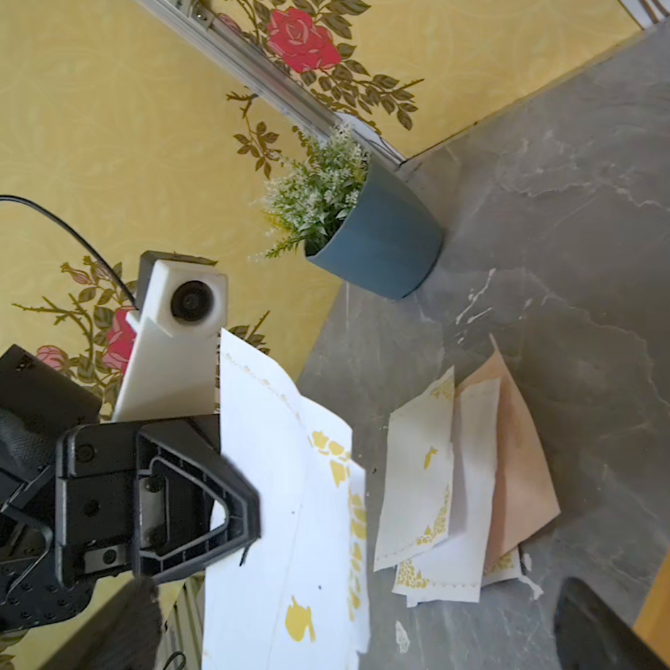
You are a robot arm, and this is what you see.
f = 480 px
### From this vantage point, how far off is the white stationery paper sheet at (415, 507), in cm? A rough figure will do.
about 38 centimetres

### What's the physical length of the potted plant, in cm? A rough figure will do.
about 20 centimetres

